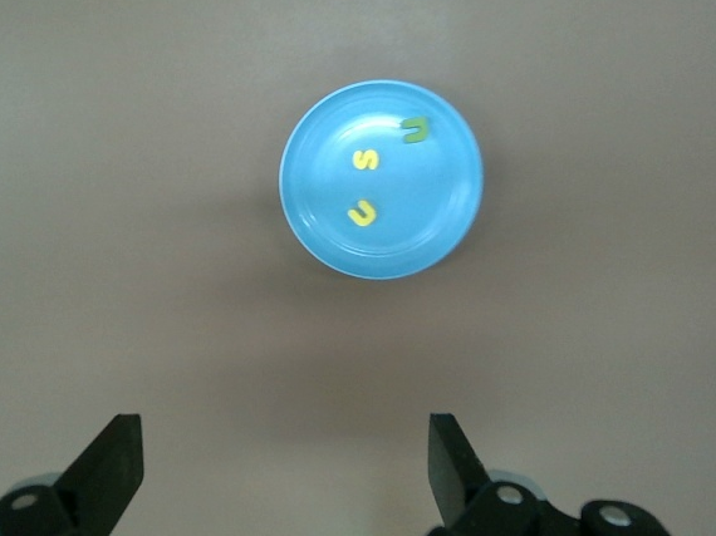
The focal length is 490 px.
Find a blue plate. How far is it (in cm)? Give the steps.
Pixel: (382, 171)
Edges: (310, 251), (453, 108)
Span in pixels = √((453 - 310)² + (251 - 108)²) = 202 px
Real span ≈ 19.7 cm
Distance from the camera = focal length × real span / span in pixels = 490 × 19.7 / 202 = 47.8 cm
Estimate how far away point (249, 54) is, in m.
0.477
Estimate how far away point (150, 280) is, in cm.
55.0
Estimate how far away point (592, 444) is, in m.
0.567
